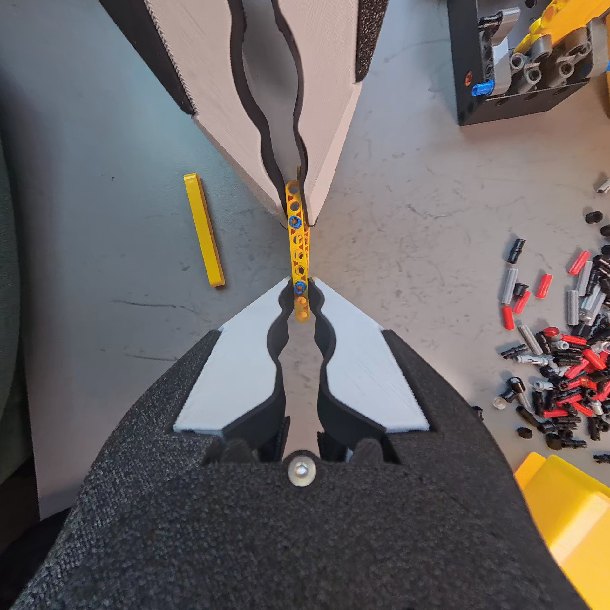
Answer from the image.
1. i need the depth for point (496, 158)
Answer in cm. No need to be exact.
Roughly 16 centimeters from the viewpoint.
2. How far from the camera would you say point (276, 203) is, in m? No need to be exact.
Roughly 0.12 meters from the viewpoint.
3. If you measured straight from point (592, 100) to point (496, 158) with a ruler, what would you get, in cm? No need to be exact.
Just about 7 centimeters.
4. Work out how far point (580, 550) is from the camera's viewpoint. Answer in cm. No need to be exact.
Depth: 19 centimeters.
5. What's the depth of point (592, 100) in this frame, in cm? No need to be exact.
About 16 centimeters from the camera.
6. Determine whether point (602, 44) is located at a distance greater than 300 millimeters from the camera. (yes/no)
no
